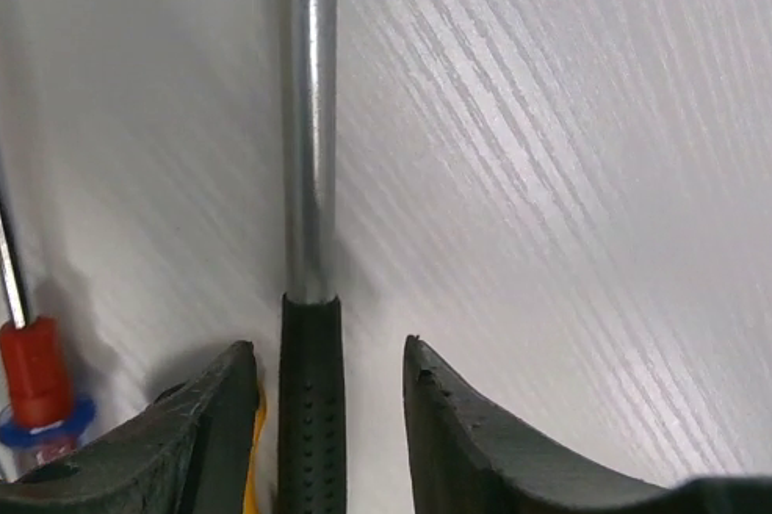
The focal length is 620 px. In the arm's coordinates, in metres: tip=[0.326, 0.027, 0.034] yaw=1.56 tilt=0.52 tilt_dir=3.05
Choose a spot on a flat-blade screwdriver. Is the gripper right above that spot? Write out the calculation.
Flat-blade screwdriver: at (44, 422)
Spot straight below the gripper: (330, 345)
Gap right in the image ≈ -0.071 m
Gap up in the image ≈ -0.019 m
Image right, in the arm's axes = (cos(yaw), sin(yaw)) = (cos(1.56), sin(1.56)) = (0.011, 1.000)
Image up, in the arm's axes = (-sin(yaw), cos(yaw)) = (-1.000, 0.011)
Move = gap right * image right + gap up * image up = -0.071 * (0.011, 1.000) + (-0.019) * (-1.000, 0.011) = (0.018, -0.071) m
New position = tip + move = (0.326, 0.027) + (0.018, -0.071) = (0.344, -0.044) m
Length of the move = sqrt(0.018^2 + (-0.071)^2) = 0.073 m
Lined up (within 0.02 m)? 0.073 >= 0.02, so no
